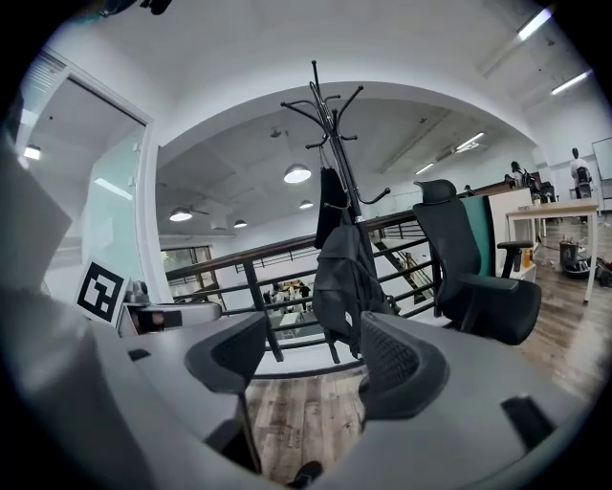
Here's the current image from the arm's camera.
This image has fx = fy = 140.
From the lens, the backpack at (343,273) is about 43.3 centimetres away.
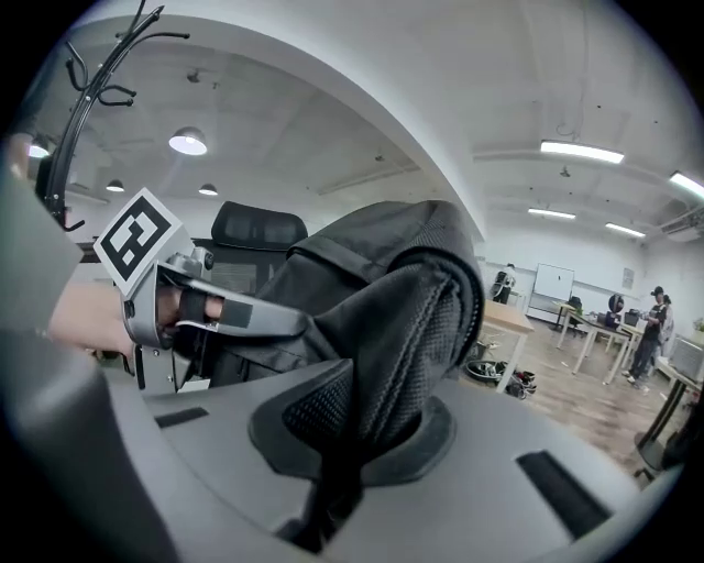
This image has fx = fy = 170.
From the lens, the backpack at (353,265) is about 13.4 centimetres away.
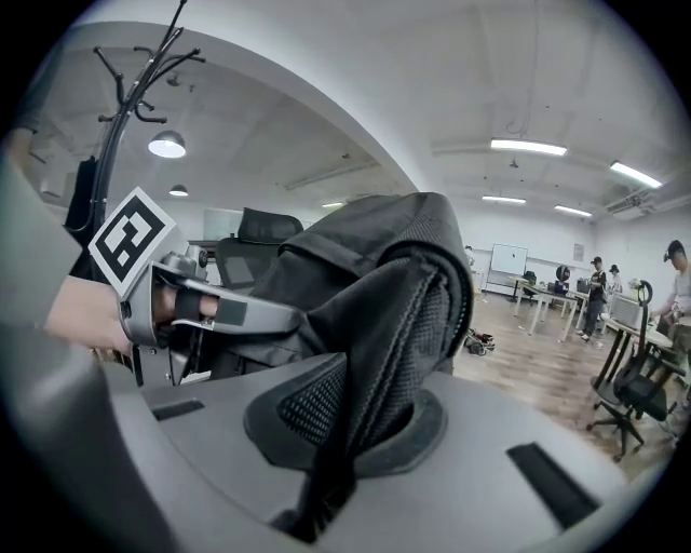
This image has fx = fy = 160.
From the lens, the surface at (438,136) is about 237.5 centimetres away.
